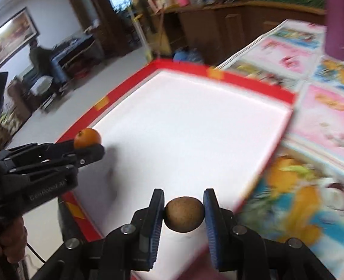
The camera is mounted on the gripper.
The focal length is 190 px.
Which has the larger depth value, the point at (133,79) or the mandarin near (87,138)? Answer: From the camera's viewpoint, the farther of the point at (133,79) and the mandarin near (87,138) is the point at (133,79).
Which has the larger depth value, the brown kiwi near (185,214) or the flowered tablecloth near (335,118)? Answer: From the camera's viewpoint, the farther of the brown kiwi near (185,214) and the flowered tablecloth near (335,118) is the flowered tablecloth.
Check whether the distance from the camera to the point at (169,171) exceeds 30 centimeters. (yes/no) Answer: no
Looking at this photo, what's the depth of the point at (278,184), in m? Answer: The camera sees the point at (278,184) at a depth of 0.153 meters.
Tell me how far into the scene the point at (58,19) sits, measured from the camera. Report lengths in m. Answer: The z-distance from the camera to the point at (58,19) is 3.238 meters.
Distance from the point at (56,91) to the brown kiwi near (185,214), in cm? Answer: The distance from the brown kiwi near (185,214) to the point at (56,91) is 372.6 centimeters.
